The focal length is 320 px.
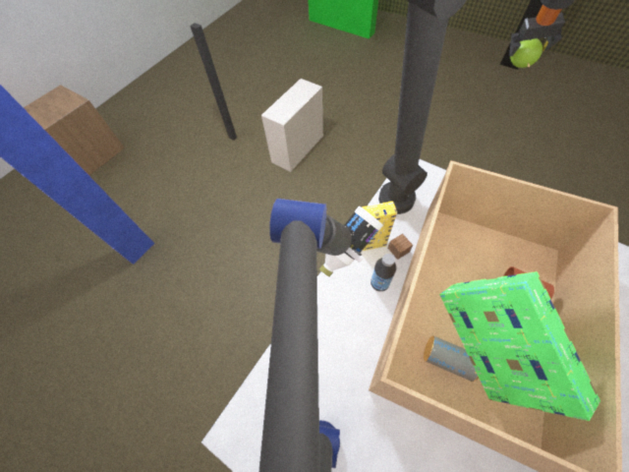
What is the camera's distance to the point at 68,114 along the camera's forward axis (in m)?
2.142

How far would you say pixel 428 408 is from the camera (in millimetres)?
629

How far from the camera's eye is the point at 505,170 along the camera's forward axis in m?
2.332

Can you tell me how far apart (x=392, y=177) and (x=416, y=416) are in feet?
2.070

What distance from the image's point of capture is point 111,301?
193.4 cm

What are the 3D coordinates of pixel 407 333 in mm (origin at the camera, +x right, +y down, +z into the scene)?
(248, 262, 853)

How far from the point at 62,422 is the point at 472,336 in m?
1.999

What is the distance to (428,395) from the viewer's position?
2.550 ft

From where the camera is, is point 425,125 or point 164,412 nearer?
point 425,125

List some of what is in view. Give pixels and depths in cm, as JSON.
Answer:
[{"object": "box", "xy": [520, 345], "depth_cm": 62.1}, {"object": "bottle", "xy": [383, 272], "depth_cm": 81.9}, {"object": "can", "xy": [449, 358], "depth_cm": 75.9}, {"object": "cube", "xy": [400, 246], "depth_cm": 93.5}]

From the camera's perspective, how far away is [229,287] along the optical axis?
1.951 meters

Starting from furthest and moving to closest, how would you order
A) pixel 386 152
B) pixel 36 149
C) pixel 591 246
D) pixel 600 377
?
pixel 386 152 > pixel 36 149 > pixel 591 246 > pixel 600 377

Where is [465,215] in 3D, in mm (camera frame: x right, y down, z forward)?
(476, -64, 1006)

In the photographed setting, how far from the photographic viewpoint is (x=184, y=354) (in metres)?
1.762

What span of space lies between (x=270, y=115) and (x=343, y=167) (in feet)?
2.168

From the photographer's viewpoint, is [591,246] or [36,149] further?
[36,149]

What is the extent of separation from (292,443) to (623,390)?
947 millimetres

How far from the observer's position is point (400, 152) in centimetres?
84.0
